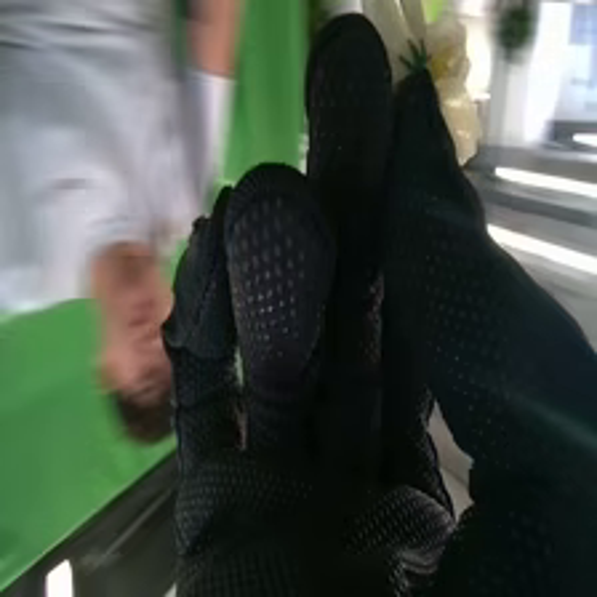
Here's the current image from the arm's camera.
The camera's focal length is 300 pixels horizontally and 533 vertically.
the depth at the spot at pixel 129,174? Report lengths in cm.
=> 60.4 cm
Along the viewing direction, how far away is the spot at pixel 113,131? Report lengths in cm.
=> 56.9 cm
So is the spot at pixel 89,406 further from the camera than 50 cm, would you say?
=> yep
